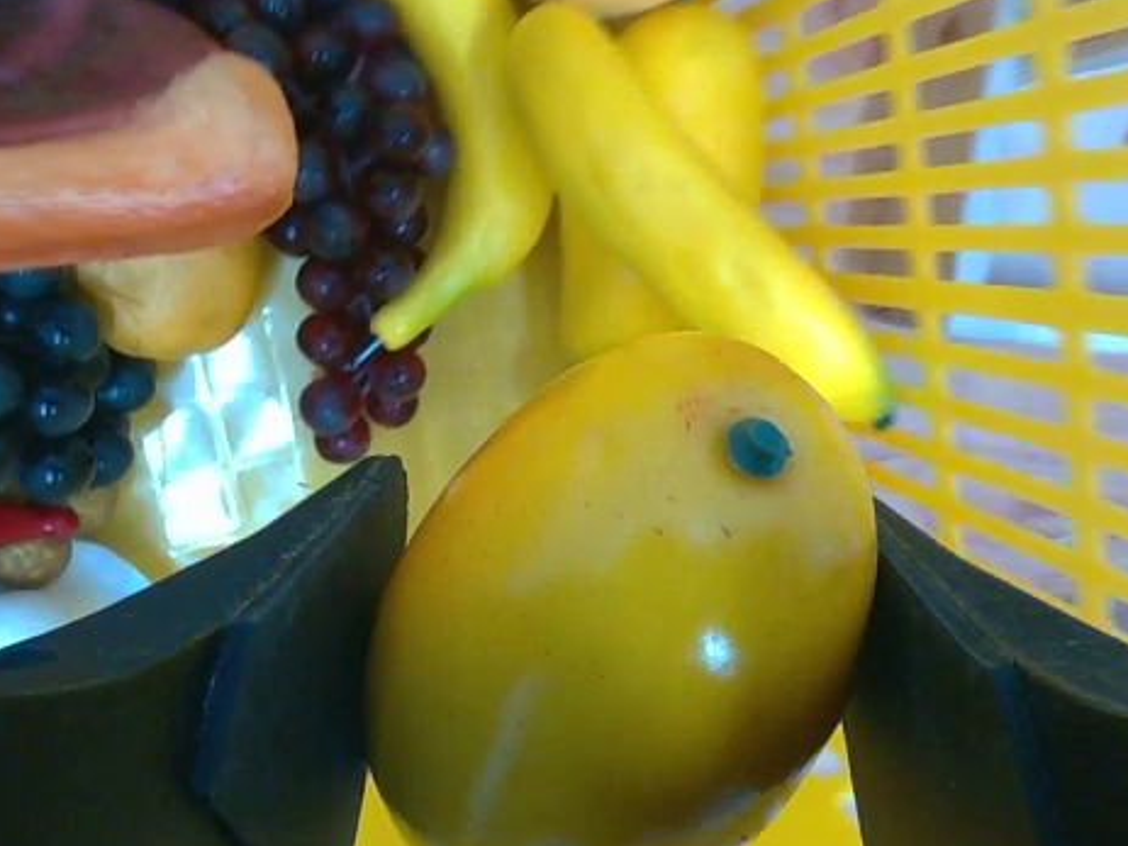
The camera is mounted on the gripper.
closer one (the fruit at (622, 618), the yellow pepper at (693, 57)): fruit
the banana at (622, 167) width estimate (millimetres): 31
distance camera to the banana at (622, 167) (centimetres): 24.9
